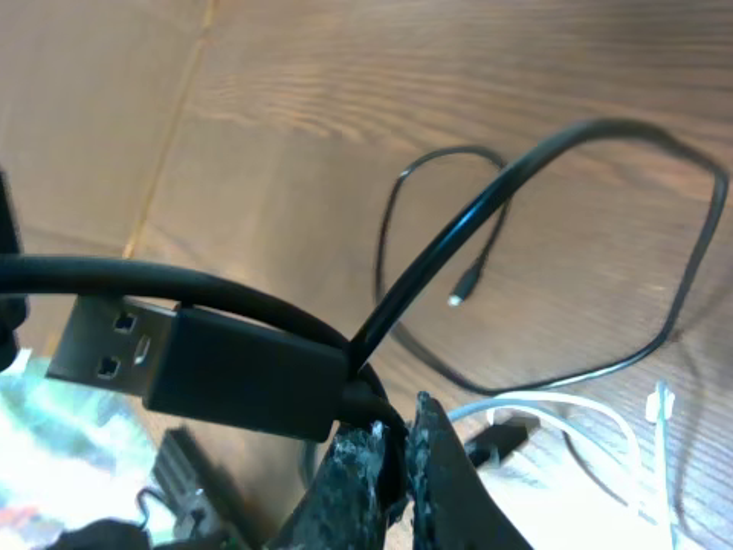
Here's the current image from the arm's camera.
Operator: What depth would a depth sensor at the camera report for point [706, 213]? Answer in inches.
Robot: 9.9
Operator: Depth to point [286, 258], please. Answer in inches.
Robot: 20.6
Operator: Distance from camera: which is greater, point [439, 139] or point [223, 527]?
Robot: point [223, 527]
